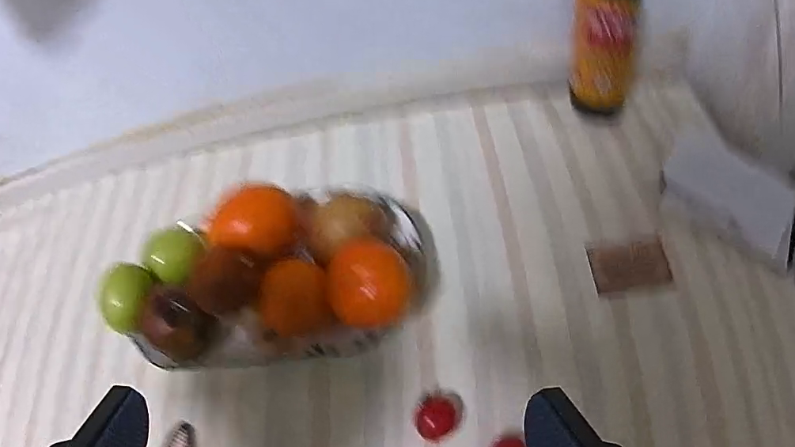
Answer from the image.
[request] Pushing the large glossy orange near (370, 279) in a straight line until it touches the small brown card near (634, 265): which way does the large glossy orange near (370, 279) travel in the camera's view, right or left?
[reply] Right.
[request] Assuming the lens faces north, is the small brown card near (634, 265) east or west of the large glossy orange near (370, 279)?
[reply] East.
